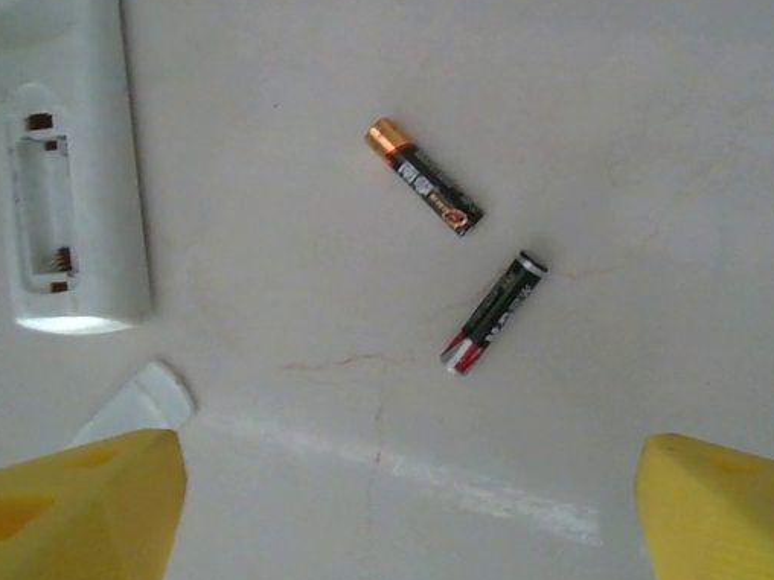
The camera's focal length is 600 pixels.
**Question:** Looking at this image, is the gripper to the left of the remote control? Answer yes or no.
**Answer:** No.

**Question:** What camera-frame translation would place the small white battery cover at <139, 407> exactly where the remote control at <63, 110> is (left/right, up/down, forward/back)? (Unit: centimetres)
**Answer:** left by 1.5 / up by 10.5 / back by 2.4

